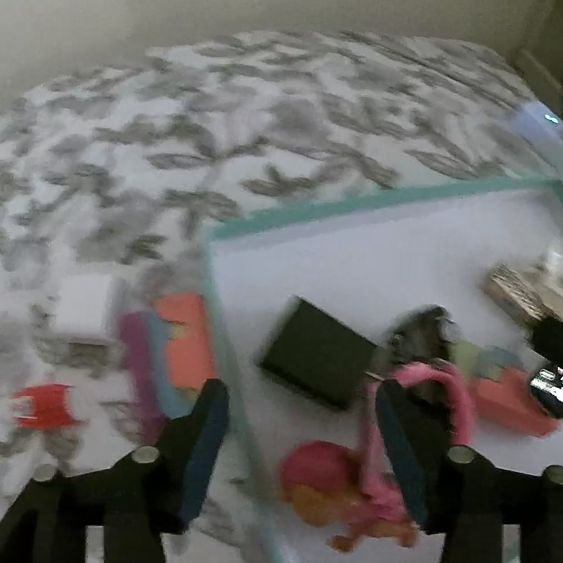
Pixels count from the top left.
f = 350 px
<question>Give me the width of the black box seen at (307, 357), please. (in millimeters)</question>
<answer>It measures about 47 millimeters.</answer>
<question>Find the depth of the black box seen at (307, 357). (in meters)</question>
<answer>Approximately 0.165 meters.</answer>
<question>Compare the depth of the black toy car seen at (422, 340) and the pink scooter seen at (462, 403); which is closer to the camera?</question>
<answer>The pink scooter, it seems.</answer>
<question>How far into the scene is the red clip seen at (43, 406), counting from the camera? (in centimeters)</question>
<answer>Its depth is about 15.7 centimeters.</answer>
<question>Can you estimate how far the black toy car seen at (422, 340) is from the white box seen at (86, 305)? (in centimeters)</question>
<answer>About 18.2 centimeters apart.</answer>
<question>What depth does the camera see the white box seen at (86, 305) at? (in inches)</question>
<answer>7.0 inches from the camera.</answer>
